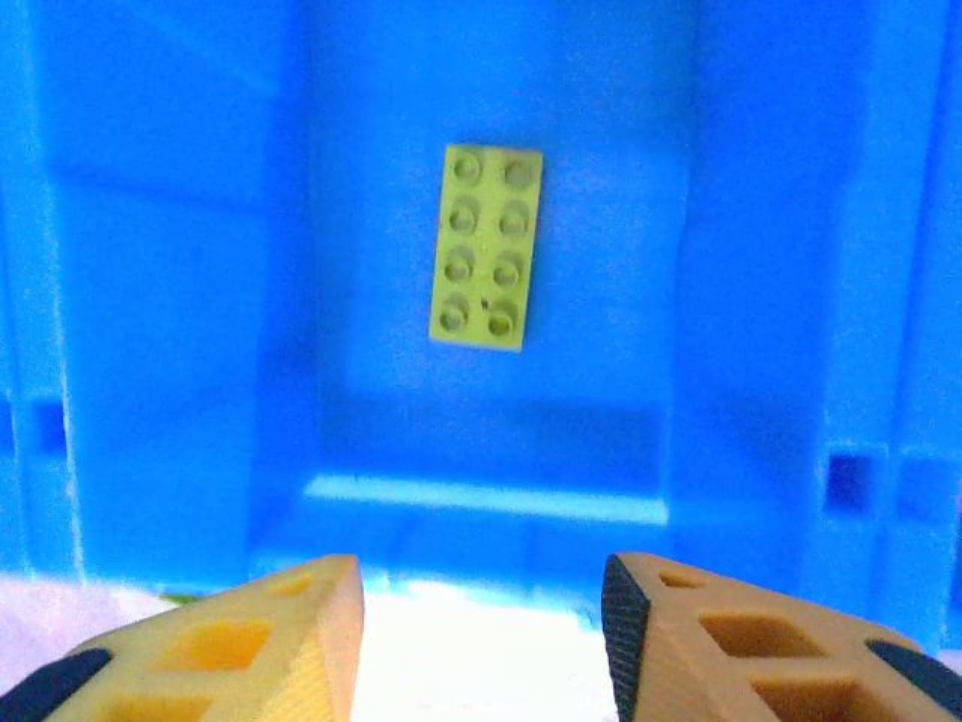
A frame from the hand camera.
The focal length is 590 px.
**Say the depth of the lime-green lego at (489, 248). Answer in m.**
roughly 0.195 m

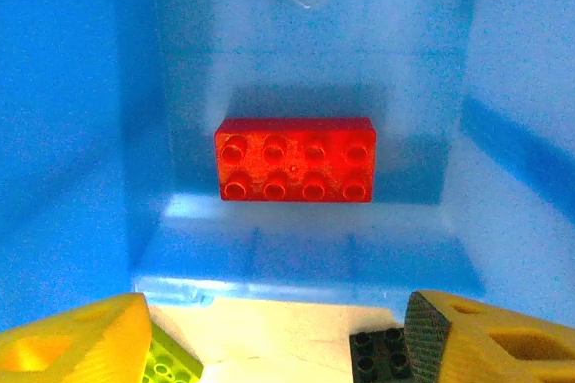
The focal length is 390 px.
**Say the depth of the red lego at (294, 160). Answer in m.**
roughly 0.157 m

